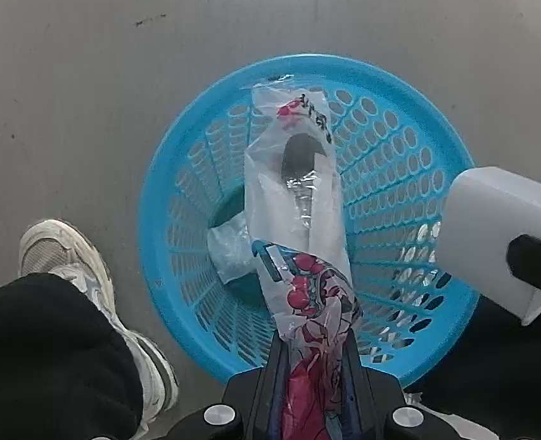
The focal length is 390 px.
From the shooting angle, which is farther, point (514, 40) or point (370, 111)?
point (514, 40)

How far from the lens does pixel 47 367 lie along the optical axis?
0.772 feet

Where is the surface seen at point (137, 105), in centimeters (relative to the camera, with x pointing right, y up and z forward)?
(-18.6, 15.9, 50.3)

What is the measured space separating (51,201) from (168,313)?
33.7cm

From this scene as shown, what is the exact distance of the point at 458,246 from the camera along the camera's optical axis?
16.4cm

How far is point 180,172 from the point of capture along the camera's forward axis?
277 mm

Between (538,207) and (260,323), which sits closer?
(538,207)

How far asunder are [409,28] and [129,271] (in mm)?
580

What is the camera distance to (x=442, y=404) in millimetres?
341

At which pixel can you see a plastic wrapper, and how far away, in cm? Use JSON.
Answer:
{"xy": [294, 211], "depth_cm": 15.1}

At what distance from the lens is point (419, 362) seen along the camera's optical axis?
0.27 metres

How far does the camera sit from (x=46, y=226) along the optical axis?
0.41 m

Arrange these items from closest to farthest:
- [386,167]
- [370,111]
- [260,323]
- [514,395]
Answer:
1. [514,395]
2. [370,111]
3. [386,167]
4. [260,323]

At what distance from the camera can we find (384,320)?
13.93 inches

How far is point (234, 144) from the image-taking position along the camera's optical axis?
0.36 m

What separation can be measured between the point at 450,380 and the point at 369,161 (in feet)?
0.78

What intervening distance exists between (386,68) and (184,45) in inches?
12.23

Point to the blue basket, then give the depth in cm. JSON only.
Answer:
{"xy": [180, 186], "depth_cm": 29.1}

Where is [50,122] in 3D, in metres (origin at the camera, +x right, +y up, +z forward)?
(-0.317, 0.143, 0.482)
